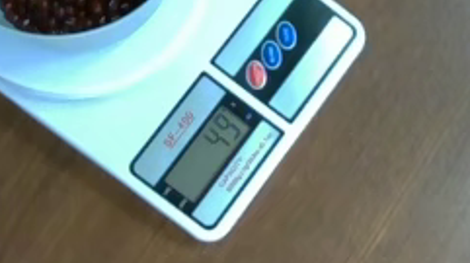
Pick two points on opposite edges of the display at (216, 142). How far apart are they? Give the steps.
True span: about 5.2 cm
Opposite edges: (180, 191), (237, 115)
Span in the image = sqrt((237 - 180)^2 + (191 - 115)^2) = 95 px
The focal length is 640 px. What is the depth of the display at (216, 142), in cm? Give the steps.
Distance = focal length * true span / span in the image = 640 * 5.2 / 95 = 35.0 cm
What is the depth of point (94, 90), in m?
0.328
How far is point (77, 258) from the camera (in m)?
0.346
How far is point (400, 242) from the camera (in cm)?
35.1
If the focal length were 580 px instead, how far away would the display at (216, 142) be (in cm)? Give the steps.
Distance = focal length * true span / span in the image = 580 * 5.2 / 95 = 31.7 cm
